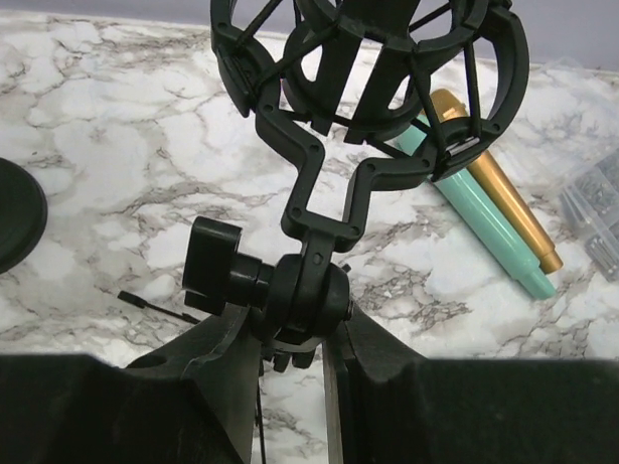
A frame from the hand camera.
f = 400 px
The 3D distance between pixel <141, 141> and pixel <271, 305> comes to 33 centimeters.
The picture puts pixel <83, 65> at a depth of 39 centimeters.
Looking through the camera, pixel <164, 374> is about 6 centimeters away.
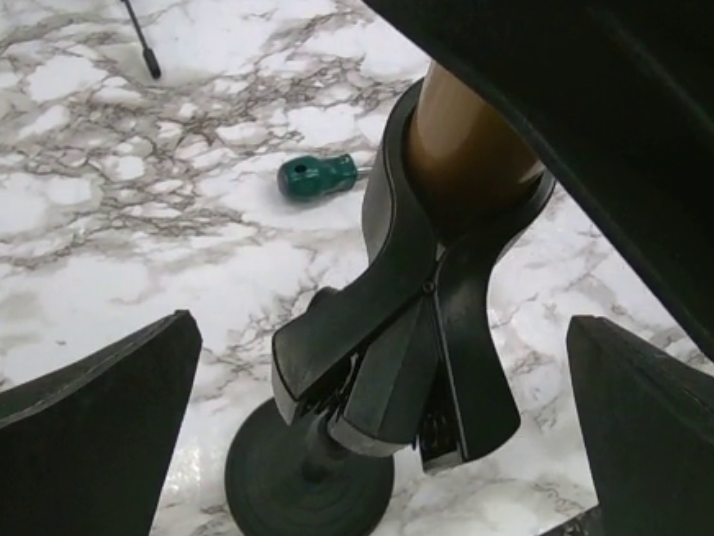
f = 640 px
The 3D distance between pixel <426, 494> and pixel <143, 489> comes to 34 centimeters.
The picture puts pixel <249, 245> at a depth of 49 centimeters.
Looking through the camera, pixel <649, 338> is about 51 centimeters away.
